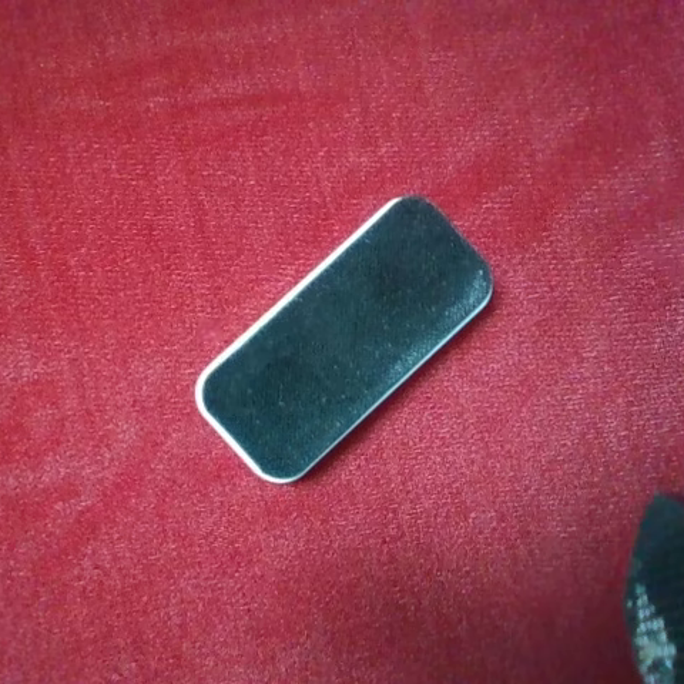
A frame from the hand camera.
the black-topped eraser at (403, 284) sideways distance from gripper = 5.9 centimetres to the right
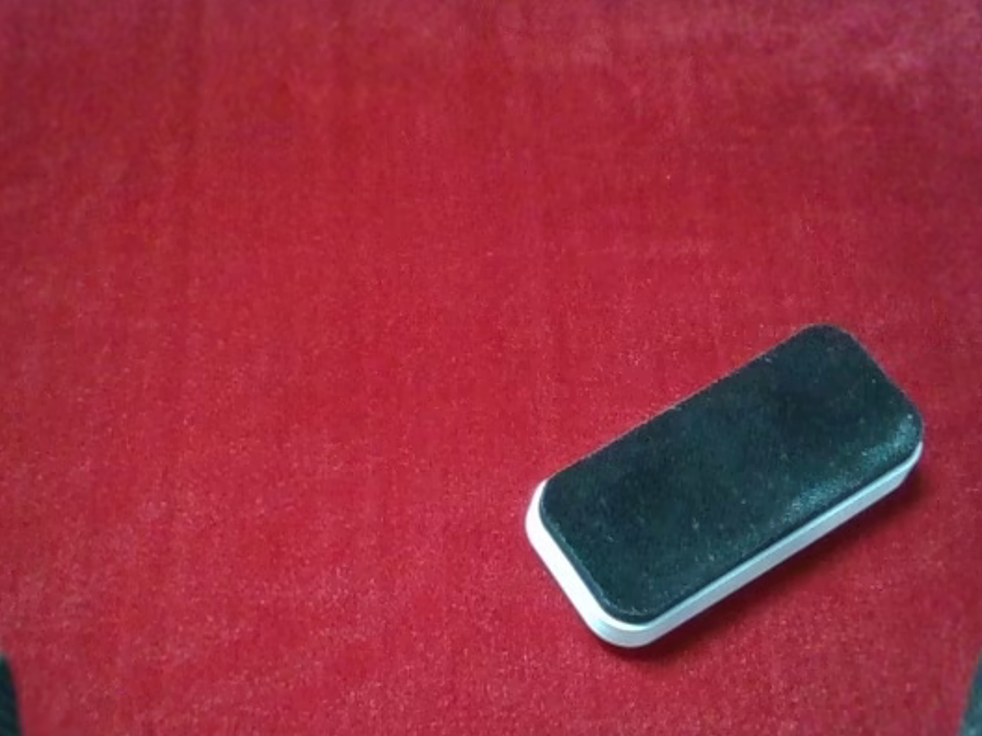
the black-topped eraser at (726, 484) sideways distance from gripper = 8.4 centimetres to the right
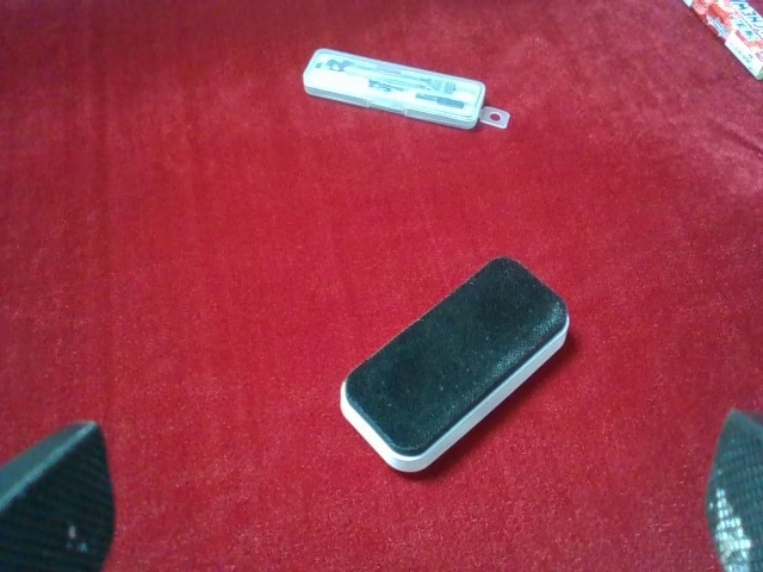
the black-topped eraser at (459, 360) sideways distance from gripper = 3.5 centimetres to the right
